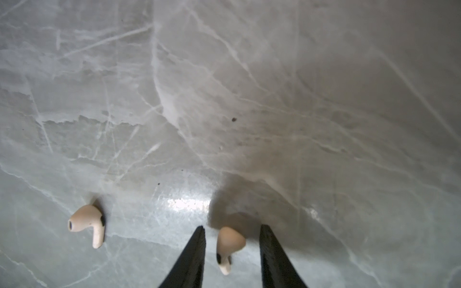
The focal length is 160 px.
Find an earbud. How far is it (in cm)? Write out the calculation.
Pixel: (88, 217)
Endpoints: (74, 213), (104, 234)
Apparent size = √((104 - 74)² + (234 - 213)²) = 37 px
Actual size ≈ 2.5 cm
Depth = focal length × actual size / apparent size = 160 × 2.5 / 37 = 10.8 cm
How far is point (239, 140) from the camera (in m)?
0.091
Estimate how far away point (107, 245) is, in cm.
12.3
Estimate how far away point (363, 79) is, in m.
0.076
